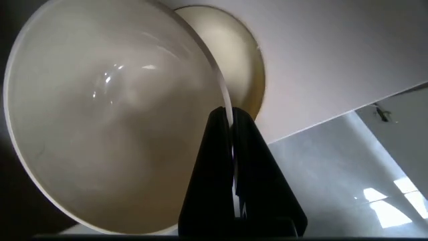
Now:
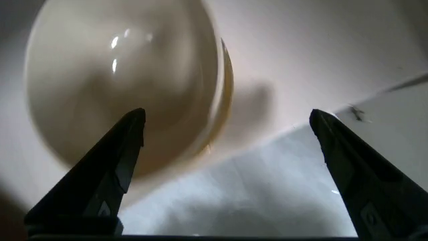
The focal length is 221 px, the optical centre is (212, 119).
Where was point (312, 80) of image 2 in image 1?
[345, 79]
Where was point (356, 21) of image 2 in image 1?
[392, 20]
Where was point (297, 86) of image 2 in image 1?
[329, 85]
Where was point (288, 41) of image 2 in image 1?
[320, 41]
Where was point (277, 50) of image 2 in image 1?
[309, 50]
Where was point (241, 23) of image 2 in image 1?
[273, 25]
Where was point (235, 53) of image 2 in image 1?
[267, 54]
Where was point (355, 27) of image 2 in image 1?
[390, 26]
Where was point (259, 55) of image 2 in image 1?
[291, 55]
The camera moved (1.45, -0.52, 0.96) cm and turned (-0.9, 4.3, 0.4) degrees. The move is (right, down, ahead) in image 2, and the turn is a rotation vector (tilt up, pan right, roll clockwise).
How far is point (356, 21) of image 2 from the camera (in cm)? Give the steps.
In image 1: (392, 20)
Lens distortion: small
With the camera's turn undone = (392, 20) rotated by (0.9, -4.3, -0.4) degrees = (366, 20)
Disparity in x = 366 − 356 = 10 px
Pixels from centre = 366 − 212 = 154 px
Depth = (focal length × move right − pixels from centre × move ahead) / disparity = (221 × 1.45 − 154 × 0.96) / 10 = (320.45 − 147.84) / 10 = 172.61 / 10 = 17.3 cm
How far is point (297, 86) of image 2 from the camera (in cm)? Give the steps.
In image 1: (329, 85)
Lens distortion: small
With the camera's turn undone = (329, 85) rotated by (0.9, -4.3, -0.4) degrees = (309, 82)
Disparity in x = 309 − 297 = 12 px
Pixels from centre = 309 − 212 = 97 px
Depth = (focal length × move right − pixels from centre × move ahead) / disparity = (221 × 1.45 − 97 × 0.96) / 12 = (320.45 − 93.12) / 12 = 227.33 / 12 = 18.9 cm
